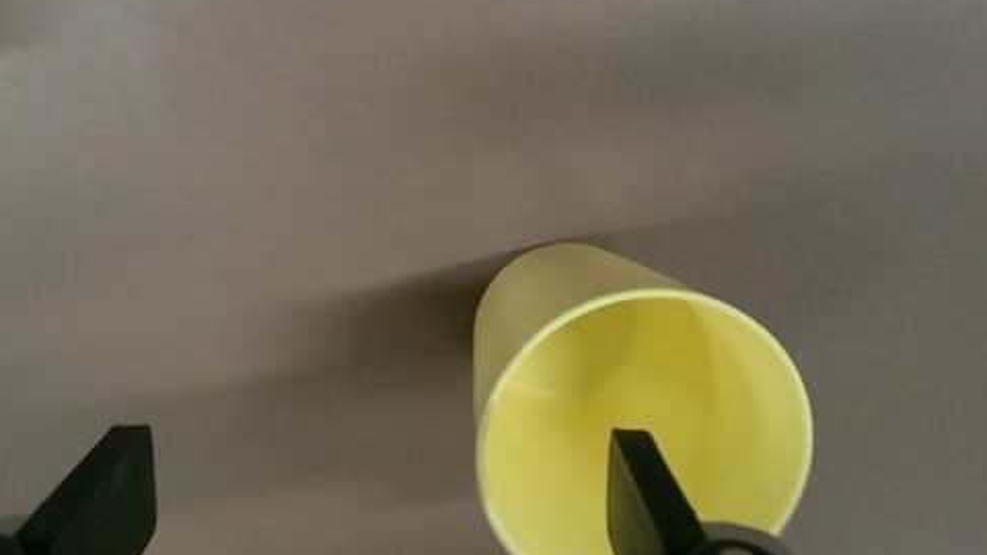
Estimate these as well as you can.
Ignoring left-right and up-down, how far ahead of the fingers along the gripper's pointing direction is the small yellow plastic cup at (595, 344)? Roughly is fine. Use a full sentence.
The along-axis distance from the fingertips to the small yellow plastic cup at (595, 344) works out to 9 cm.
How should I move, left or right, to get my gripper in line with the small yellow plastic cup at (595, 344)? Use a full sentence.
To bring the tool in line with the small yellow plastic cup at (595, 344), nudge it right.
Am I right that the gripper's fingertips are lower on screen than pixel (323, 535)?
No.
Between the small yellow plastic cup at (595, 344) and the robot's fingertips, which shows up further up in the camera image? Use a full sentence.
In the camera image, the small yellow plastic cup at (595, 344) appears further up.
